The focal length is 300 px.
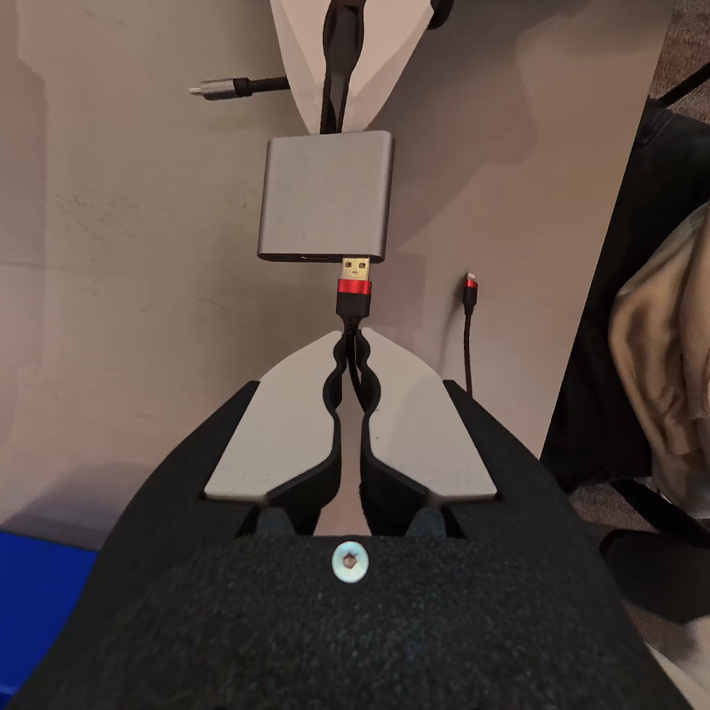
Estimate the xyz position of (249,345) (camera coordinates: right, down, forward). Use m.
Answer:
(-0.085, -0.008, 0.238)

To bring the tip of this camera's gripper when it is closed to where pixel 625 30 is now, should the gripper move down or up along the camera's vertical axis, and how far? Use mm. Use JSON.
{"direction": "up", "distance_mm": 205}

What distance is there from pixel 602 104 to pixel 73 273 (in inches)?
16.07

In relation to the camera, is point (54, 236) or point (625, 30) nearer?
point (625, 30)

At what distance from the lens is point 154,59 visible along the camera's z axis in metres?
0.213

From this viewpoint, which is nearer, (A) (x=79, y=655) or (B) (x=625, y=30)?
(A) (x=79, y=655)

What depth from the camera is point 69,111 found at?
22.0 cm

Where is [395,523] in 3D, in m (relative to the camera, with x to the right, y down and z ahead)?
(0.033, 0.139, 0.246)

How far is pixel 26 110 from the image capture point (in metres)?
0.221

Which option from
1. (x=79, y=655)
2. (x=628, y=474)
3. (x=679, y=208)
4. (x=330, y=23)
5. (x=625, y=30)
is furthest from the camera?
(x=628, y=474)

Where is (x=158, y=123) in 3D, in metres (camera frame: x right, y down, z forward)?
(-0.144, -0.170, 0.219)

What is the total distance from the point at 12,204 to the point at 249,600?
0.347 metres

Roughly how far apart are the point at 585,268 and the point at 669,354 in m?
0.216

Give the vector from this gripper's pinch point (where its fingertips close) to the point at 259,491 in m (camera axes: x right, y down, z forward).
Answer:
(-0.019, 0.039, -0.080)

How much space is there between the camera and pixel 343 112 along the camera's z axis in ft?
0.413

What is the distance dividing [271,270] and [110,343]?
0.147 m

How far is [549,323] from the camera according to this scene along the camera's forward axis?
8.89 inches

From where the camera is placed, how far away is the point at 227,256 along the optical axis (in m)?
0.230

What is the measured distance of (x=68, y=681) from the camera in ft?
0.129

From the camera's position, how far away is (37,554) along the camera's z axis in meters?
0.249

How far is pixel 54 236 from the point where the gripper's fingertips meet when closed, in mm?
263

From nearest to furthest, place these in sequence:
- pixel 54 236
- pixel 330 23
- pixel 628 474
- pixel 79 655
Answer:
pixel 79 655, pixel 330 23, pixel 54 236, pixel 628 474

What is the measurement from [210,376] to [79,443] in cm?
13.3

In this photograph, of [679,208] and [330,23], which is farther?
[679,208]

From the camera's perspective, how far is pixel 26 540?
26.1 cm

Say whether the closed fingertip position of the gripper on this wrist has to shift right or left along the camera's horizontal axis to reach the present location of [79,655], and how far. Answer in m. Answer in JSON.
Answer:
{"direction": "left", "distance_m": 0.038}

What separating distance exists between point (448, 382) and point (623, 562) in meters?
0.365
